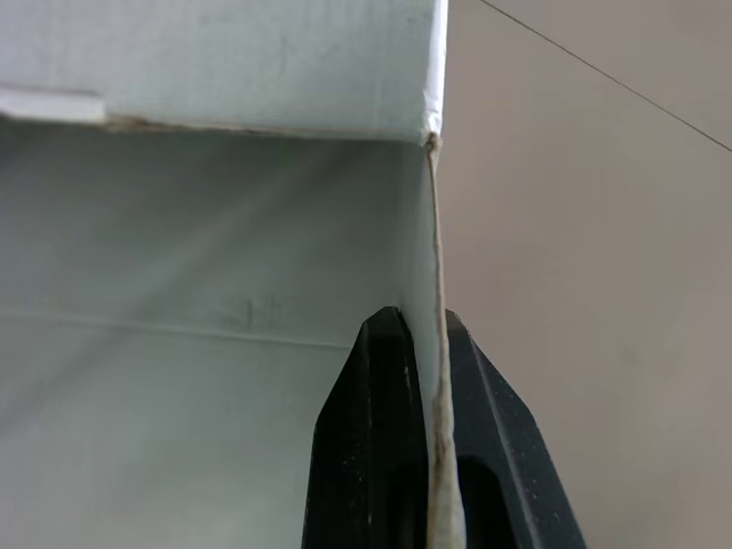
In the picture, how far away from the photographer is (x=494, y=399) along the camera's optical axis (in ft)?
0.220

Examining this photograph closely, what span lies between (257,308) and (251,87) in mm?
82

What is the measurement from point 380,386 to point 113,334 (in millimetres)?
101

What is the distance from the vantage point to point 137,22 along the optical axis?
0.197 ft

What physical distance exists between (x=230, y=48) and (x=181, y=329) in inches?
3.72

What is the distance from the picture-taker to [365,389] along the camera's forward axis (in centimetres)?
6.9

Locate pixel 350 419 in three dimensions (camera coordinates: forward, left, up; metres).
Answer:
(0.066, 0.003, -0.021)

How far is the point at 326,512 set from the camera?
56mm

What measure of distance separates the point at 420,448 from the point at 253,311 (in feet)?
0.268

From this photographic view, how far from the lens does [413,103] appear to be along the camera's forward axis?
6.1 cm

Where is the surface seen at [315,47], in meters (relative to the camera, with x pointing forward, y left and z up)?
(0.059, 0.007, 0.030)

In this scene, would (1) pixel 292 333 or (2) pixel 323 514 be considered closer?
(2) pixel 323 514

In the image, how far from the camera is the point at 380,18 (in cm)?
6.0

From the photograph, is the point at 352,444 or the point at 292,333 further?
the point at 292,333

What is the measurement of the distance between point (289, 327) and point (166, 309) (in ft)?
0.126

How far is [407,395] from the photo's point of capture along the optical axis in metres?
0.068

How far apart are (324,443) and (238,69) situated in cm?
5.3

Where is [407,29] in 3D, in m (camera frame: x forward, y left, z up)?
(0.061, -0.005, 0.033)

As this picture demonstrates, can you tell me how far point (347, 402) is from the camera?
68mm

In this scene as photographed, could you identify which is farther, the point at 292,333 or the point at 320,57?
the point at 292,333

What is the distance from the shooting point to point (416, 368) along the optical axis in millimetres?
72
